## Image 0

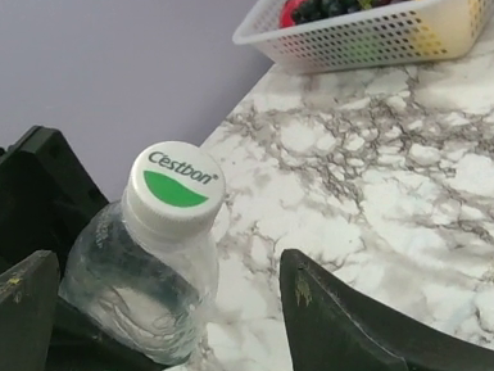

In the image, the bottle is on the left.
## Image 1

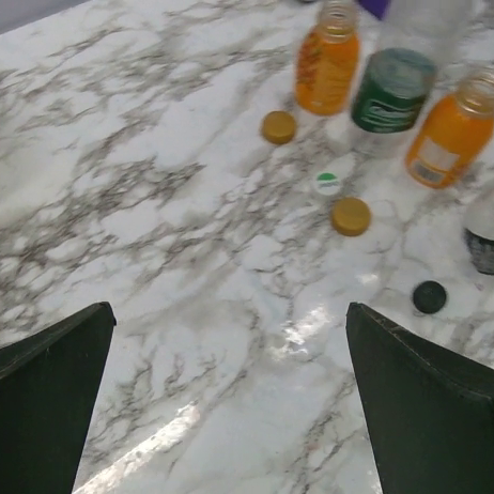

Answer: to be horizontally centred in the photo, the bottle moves left.
